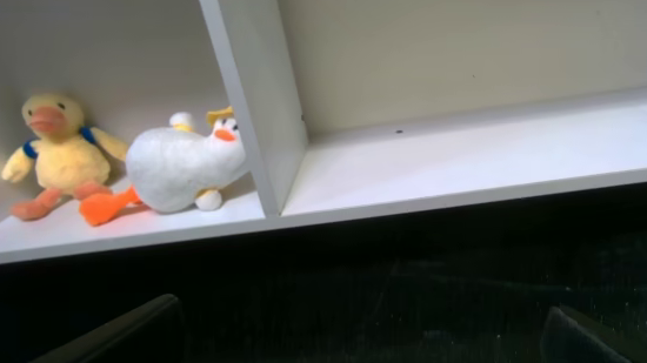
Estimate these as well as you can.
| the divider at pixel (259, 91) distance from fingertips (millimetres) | 250 |
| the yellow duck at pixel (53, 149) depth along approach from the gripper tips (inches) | 11.3 |
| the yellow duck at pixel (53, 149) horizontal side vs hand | left |
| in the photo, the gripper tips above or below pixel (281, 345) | above |
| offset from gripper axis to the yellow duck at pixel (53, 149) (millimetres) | 332 to the left and 79 down |
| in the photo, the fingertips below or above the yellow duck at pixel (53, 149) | below |
